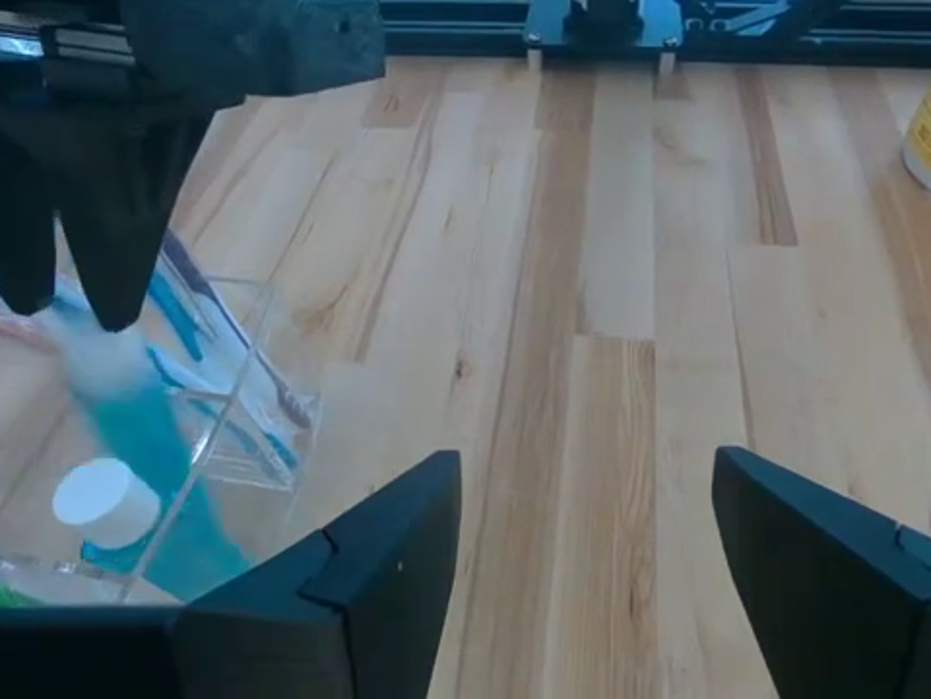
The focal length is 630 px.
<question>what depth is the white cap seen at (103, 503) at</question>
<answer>approximately 19.4 cm</answer>
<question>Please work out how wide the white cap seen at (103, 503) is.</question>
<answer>approximately 2.9 cm</answer>
